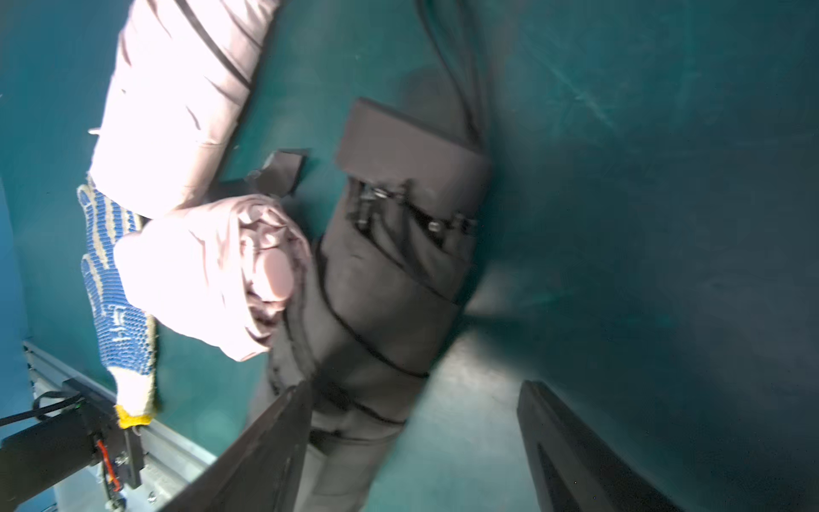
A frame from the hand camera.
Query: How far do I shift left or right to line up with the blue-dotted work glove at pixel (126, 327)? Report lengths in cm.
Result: 26.9 centimeters left, more or less.
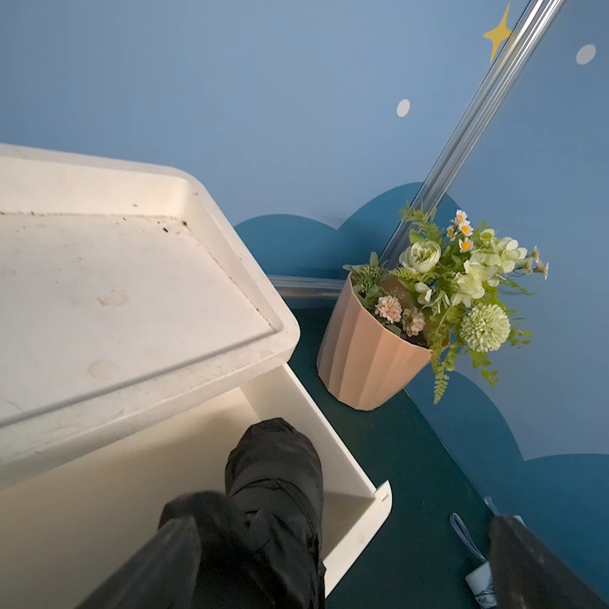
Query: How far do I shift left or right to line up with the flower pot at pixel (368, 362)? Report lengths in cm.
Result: 3.6 centimeters right, more or less.
